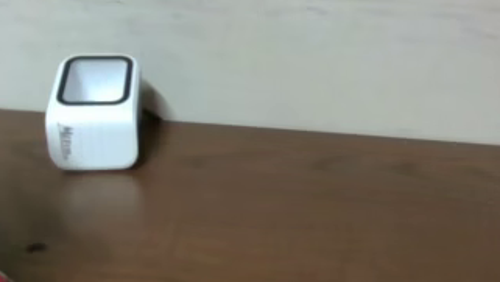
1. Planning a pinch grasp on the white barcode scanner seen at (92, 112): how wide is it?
About 8.7 centimeters across.
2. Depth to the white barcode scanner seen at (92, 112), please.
It's 47.8 centimeters away.
